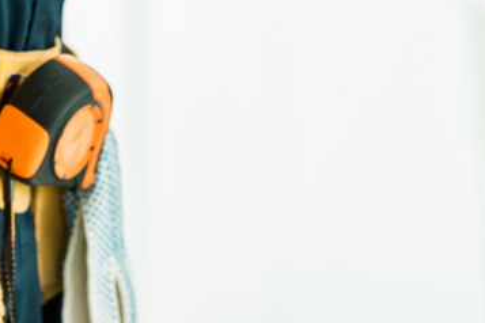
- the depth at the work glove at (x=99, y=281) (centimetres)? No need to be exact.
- 128 cm.
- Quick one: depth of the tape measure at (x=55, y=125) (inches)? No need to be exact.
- 47 in.
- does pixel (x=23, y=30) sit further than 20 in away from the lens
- Yes.
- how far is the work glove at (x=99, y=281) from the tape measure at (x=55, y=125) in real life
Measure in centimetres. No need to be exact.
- 14 cm.
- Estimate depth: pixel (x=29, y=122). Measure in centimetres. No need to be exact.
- 119 cm.
